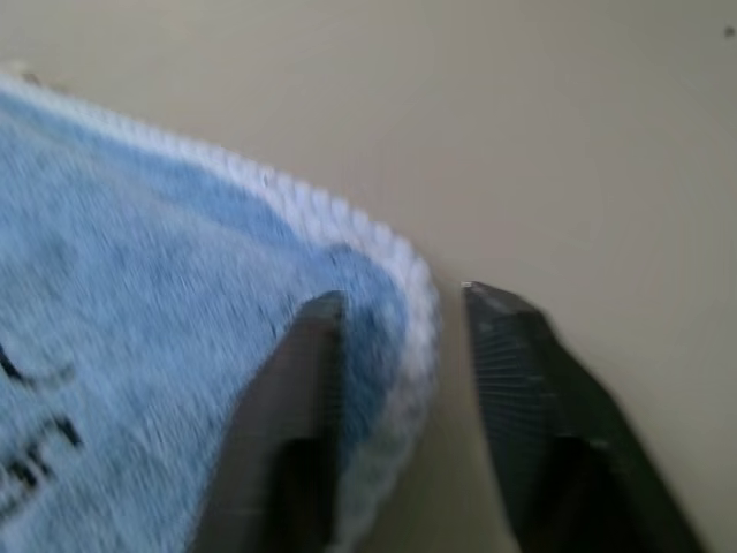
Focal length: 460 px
Prompt: Which object has the greater depth, pixel x=182, y=434 or pixel x=624, y=441? Answer in a sentence.
Response: Given pixel x=182, y=434 and pixel x=624, y=441, the farther one from the lens is pixel x=182, y=434.

Prompt: What depth does the camera see pixel x=213, y=174 at? In centimeters, please. No need to be exact. Answer in a sentence.
Response: Pixel x=213, y=174 sits 12 cm from the camera.

Prompt: distance from pixel x=138, y=243 to pixel x=213, y=174? In centimeters, please. No need to be exact. Answer in a sentence.
Response: Between pixel x=138, y=243 and pixel x=213, y=174, the distance is 3 cm.

Prompt: How far does the camera sit from pixel x=16, y=336? In centimeters, please. No need to be exact. Answer in a sentence.
Response: From the viewpoint of this photo, pixel x=16, y=336 is 10 cm away.

Prompt: How far is it from pixel x=182, y=434 over to pixel x=46, y=319? In centimeters, please. No need to be exact. Answer in a sentence.
Response: The estimated distance from pixel x=46, y=319 to pixel x=182, y=434 is 4 cm.

Prompt: Camera distance of pixel x=428, y=323? In centimeters, please. No need to be exact. Answer in a sentence.
Response: The estimated depth of pixel x=428, y=323 from the camera is 10 cm.

Prompt: Depth to pixel x=46, y=319, please. In centimeters, please. No need to be exact. Answer in a sentence.
Response: The camera is separated from pixel x=46, y=319 by 10 cm.

